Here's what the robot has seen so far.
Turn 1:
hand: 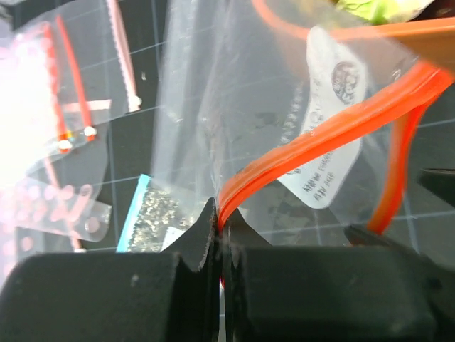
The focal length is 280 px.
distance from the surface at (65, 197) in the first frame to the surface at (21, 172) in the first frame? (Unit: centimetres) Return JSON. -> {"answer_cm": 12.3}
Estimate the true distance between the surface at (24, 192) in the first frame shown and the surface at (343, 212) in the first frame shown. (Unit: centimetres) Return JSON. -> {"answer_cm": 54.4}
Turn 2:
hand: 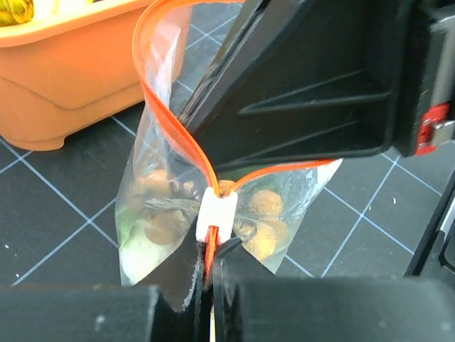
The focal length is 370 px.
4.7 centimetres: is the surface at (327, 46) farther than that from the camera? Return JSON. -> {"answer": true}
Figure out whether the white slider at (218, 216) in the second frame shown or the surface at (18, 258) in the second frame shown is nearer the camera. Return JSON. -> {"answer": "white slider at (218, 216) in the second frame shown"}
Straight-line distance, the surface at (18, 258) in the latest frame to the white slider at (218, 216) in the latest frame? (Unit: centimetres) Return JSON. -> {"answer_cm": 30.0}
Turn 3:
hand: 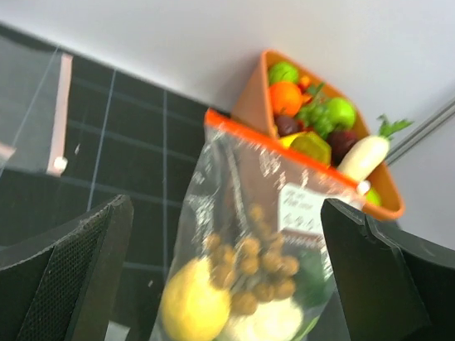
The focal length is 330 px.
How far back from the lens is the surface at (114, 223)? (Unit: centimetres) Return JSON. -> {"answer_cm": 12.8}
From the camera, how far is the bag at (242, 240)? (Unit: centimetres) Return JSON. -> {"answer_cm": 33.7}
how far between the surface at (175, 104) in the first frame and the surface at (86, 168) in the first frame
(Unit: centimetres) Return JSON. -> {"answer_cm": 19.2}
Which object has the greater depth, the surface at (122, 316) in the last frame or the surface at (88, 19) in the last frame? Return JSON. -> {"answer": "surface at (88, 19) in the last frame"}
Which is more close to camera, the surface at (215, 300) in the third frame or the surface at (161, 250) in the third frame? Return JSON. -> {"answer": "surface at (215, 300) in the third frame"}
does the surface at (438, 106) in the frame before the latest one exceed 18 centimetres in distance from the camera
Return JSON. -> {"answer": false}
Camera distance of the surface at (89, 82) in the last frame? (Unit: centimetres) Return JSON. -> {"answer_cm": 56.9}
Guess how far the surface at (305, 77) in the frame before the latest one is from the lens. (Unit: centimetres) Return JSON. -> {"answer_cm": 11.8}
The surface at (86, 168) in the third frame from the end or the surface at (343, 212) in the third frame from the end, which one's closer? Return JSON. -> {"answer": "surface at (343, 212) in the third frame from the end"}
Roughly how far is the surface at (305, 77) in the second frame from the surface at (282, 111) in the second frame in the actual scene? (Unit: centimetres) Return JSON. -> {"answer_cm": 1.3}
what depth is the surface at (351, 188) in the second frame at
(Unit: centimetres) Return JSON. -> {"answer_cm": 44.6}
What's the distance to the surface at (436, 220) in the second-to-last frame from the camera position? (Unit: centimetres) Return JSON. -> {"answer_cm": 44.3}
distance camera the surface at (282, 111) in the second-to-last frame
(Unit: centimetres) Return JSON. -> {"answer_cm": 12.5}
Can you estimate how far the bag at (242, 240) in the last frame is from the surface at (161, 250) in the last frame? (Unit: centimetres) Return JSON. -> {"answer_cm": 14.4}
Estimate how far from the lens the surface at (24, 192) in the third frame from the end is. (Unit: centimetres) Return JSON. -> {"answer_cm": 50.7}
